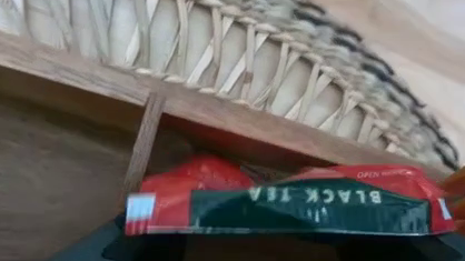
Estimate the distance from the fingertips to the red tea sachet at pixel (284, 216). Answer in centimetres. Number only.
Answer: 4.5
